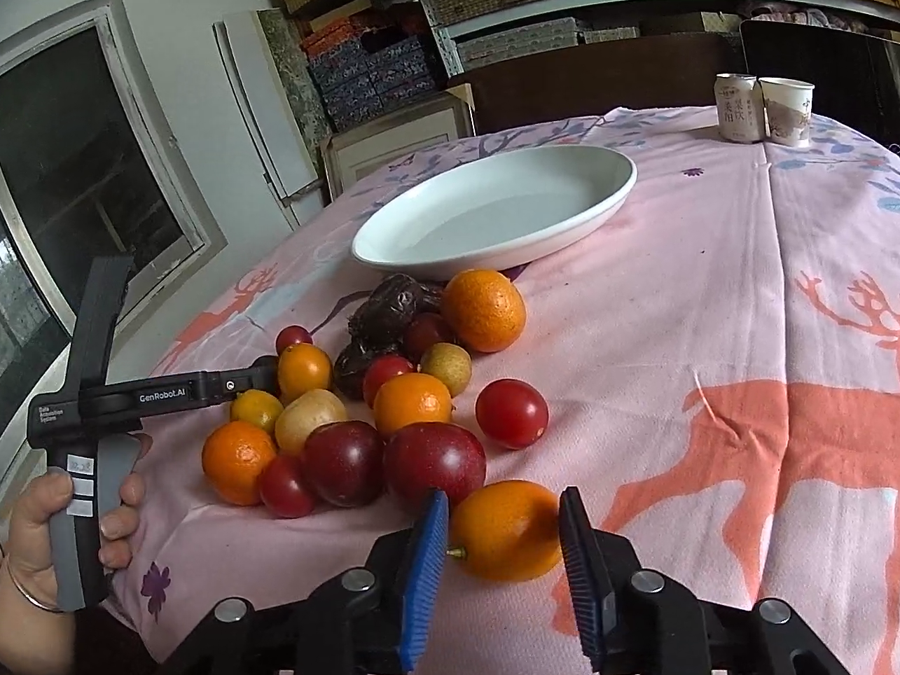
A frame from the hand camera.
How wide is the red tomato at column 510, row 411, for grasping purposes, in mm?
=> Approx. 31 millimetres.
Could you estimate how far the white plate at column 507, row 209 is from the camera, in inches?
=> Approx. 15.0 inches.
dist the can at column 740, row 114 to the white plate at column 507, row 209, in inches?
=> Approx. 13.1 inches.
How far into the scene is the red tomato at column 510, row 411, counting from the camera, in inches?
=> Approx. 6.8 inches.
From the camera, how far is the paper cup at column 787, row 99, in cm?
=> Approx. 33.5 centimetres.
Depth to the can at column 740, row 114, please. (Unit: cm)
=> Approx. 38.9 centimetres.
